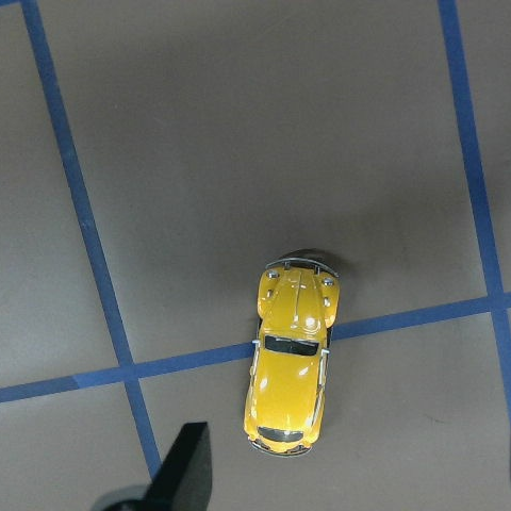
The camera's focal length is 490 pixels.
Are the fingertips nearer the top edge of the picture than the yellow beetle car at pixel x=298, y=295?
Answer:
No.
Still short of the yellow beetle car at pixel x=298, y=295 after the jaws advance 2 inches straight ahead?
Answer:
yes
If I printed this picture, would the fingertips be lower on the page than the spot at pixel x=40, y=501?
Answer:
No.
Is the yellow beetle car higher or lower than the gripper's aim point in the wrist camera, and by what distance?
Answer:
0.8 inches up relative to the gripper axis.
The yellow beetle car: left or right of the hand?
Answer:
That's left.
